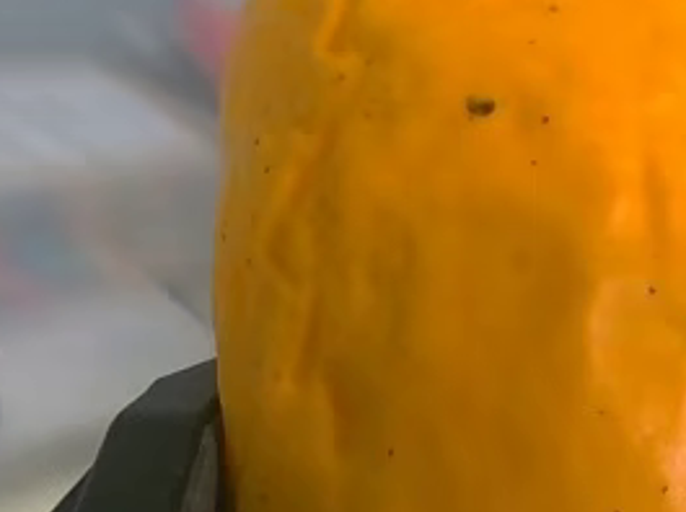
Input: Is the separation between the point at (x=477, y=446) and the camera under 4 centimeters?
A. No B. Yes
Output: A.
Input: How much depth separates the point at (x=573, y=404) from the point at (x=66, y=208)?
A. 30.2 centimeters B. 65.8 centimeters
Output: A.
Input: What depth would a depth sensor at the camera report for the point at (x=257, y=505)?
A. 3.6 centimeters B. 13.6 centimeters C. 26.4 centimeters D. 7.0 centimeters
Output: D.
Input: Checking: how far is the point at (x=671, y=430) from my camera right now?
A. 6.0 centimeters B. 11.8 centimeters
Output: A.
Input: Tell me how far into the scene the point at (x=363, y=508) sits, measured from the camera.
A. 1.8 centimeters B. 6.4 centimeters C. 0.9 centimeters D. 3.3 centimeters
Output: B.
Input: the depth at the point at (x=570, y=440)?
A. 3.7 centimeters B. 2.4 centimeters C. 6.0 centimeters
Output: C.
